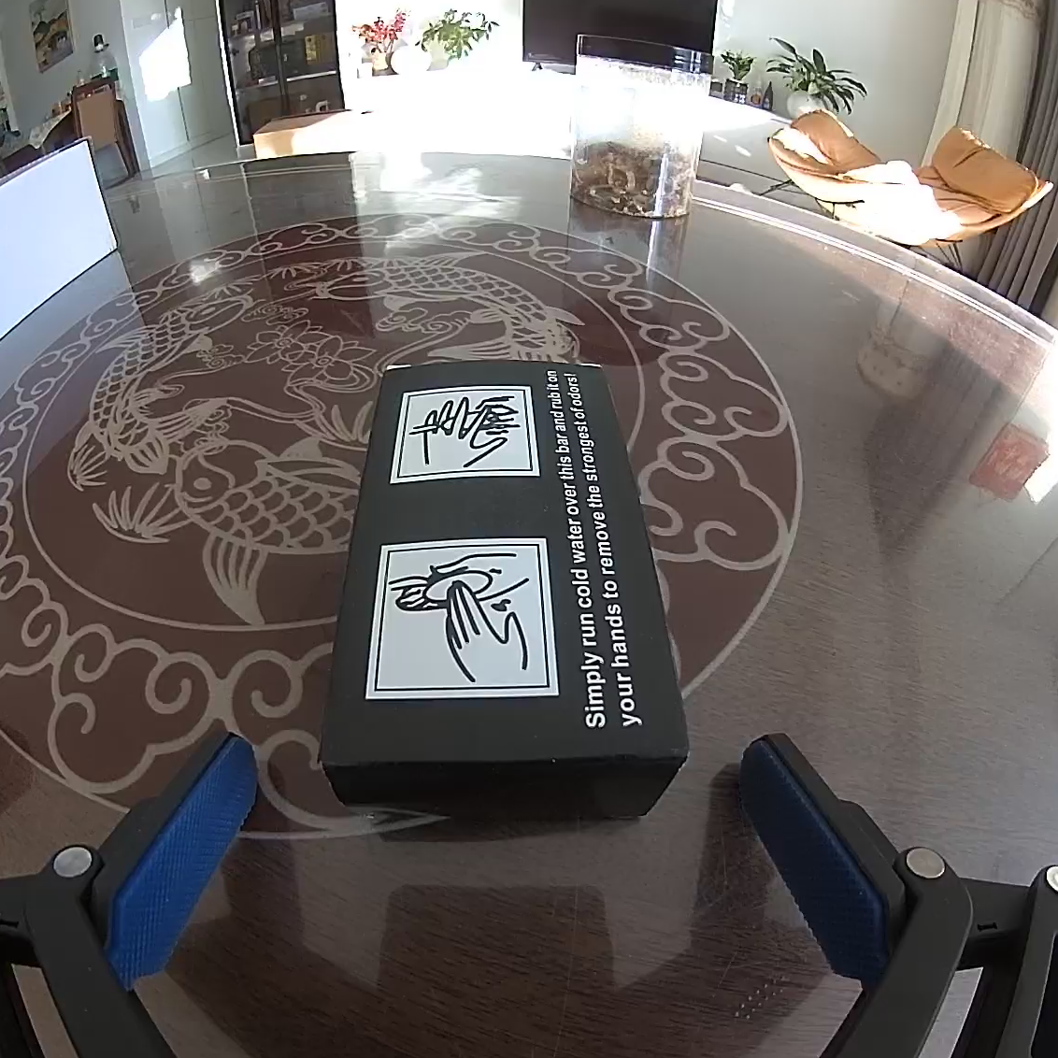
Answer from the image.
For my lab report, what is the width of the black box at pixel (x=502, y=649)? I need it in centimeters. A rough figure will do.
Roughly 6 centimeters.

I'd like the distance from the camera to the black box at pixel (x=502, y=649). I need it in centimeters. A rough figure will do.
Roughly 9 centimeters.

